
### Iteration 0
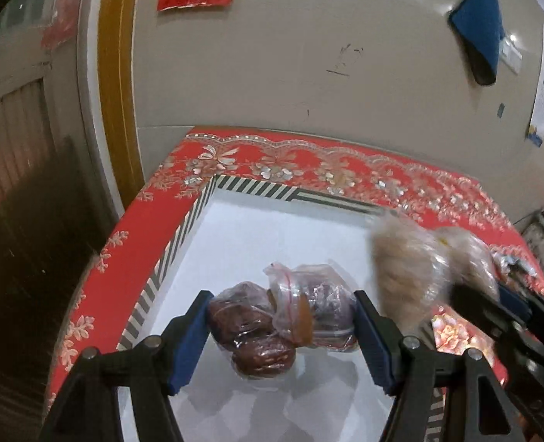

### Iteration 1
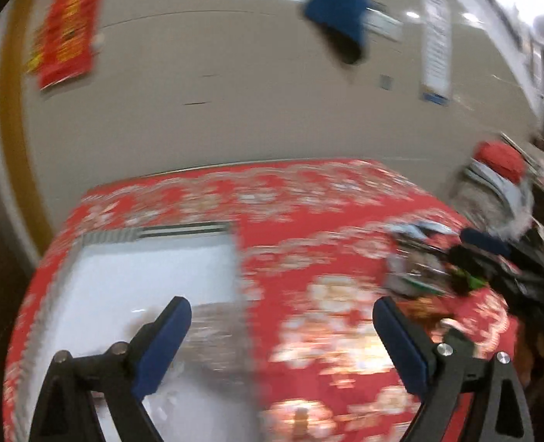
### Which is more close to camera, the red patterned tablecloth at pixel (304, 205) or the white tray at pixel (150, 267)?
the white tray

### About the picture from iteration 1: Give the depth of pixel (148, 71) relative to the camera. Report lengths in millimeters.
392 mm

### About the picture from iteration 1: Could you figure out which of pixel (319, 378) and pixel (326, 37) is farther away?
pixel (326, 37)

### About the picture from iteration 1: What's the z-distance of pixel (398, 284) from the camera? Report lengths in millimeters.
242 mm

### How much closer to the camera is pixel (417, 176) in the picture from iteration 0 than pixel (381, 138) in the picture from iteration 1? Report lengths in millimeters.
250 mm

